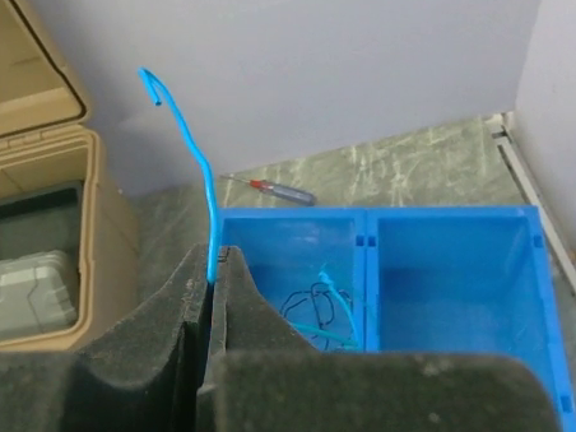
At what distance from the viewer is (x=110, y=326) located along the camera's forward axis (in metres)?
0.527

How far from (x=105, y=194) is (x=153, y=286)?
0.467ft

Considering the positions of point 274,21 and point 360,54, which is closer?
point 274,21

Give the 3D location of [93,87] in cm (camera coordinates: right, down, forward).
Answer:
(-21.1, -14.0, 57.7)

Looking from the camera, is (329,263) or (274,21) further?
(329,263)

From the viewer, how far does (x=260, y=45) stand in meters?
0.565

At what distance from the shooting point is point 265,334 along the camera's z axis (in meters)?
0.086

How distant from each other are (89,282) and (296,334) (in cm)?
43.4

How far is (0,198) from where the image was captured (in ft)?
2.018

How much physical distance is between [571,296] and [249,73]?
411 millimetres

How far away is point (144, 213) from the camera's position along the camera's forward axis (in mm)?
719

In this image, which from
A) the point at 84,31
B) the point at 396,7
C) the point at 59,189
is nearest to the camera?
the point at 84,31

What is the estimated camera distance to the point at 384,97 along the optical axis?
66.0cm

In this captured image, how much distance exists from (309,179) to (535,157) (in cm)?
27.2

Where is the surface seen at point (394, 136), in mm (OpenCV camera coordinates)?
(135, -102, 722)

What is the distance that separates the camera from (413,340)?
0.592 meters

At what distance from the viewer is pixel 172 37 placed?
1.765ft
